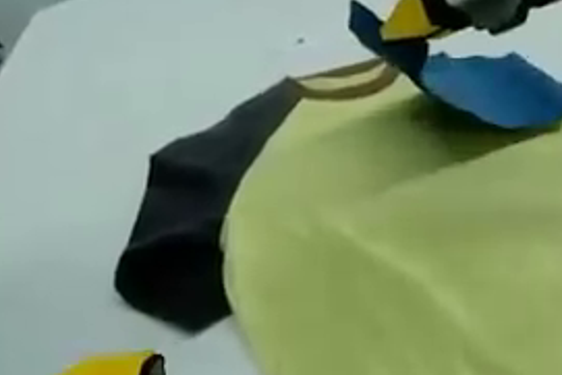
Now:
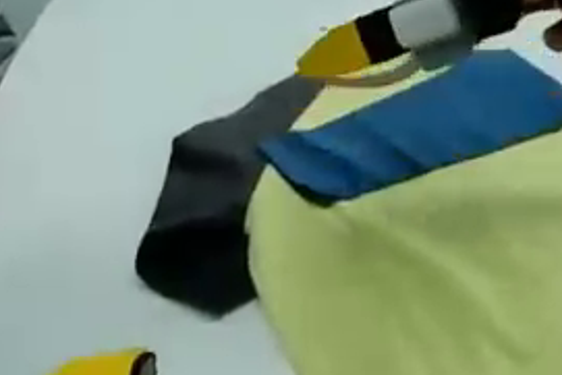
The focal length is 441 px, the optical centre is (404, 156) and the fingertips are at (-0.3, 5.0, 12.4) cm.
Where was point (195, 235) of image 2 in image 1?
[172, 251]
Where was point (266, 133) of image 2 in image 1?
[243, 147]
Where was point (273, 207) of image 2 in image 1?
[248, 222]
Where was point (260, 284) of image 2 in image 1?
[234, 301]
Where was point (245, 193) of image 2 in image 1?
[221, 209]
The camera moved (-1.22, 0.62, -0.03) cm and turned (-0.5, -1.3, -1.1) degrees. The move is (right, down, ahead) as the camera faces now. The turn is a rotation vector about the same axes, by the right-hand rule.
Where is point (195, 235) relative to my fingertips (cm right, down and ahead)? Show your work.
Same point in image 1: (172, 251)
Lens distortion: too large to triangulate
Depth by eye ~ 25.2 cm
Right of the camera ~ -13.1 cm
Down from the camera ~ 5.0 cm
From the fingertips = (right, down, depth) - fingertips = (-13.1, 5.0, 25.2) - (-0.3, 5.0, 12.4) = (-12.8, 0.0, 12.8) cm
Is that point where the fingertips would close? no
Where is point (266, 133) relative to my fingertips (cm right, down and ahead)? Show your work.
Same point in image 1: (243, 147)
Lens distortion: too large to triangulate
Depth by eye ~ 35.4 cm
Right of the camera ~ -11.5 cm
Down from the camera ~ -1.9 cm
From the fingertips = (right, down, depth) - fingertips = (-11.5, -1.9, 35.4) - (-0.3, 5.0, 12.4) = (-11.2, -6.9, 23.0) cm
Is that point where the fingertips would close? no
